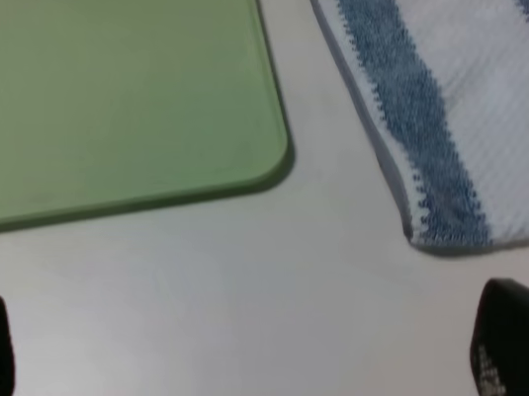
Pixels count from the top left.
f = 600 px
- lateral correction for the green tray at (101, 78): left
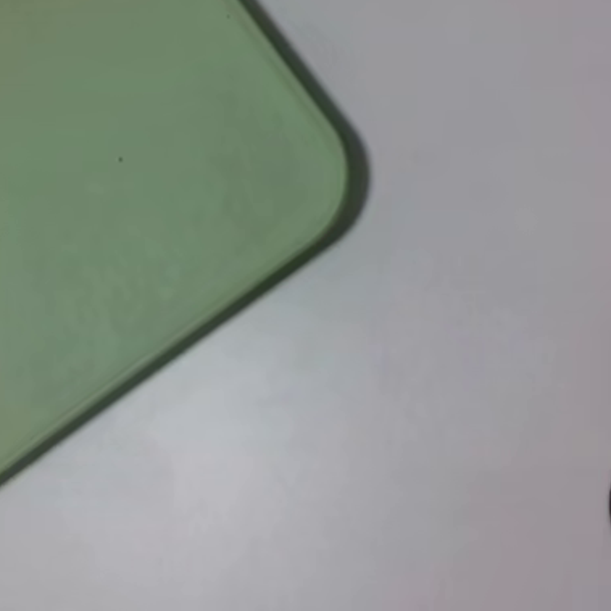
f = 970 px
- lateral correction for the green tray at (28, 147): left
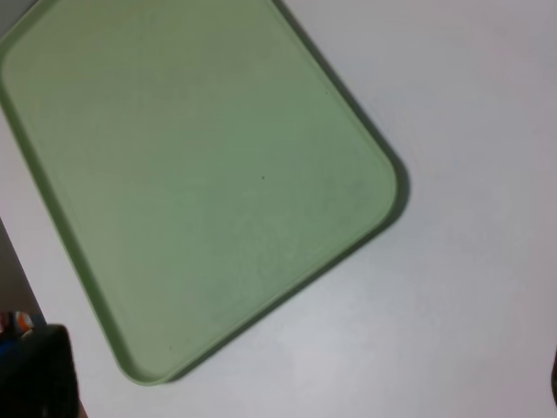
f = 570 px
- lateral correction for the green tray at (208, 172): left
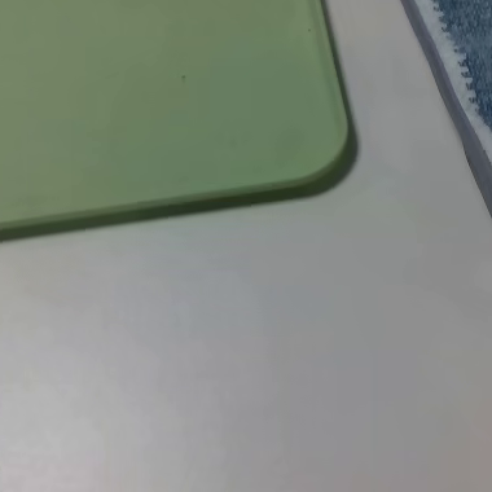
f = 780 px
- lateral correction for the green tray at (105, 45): left
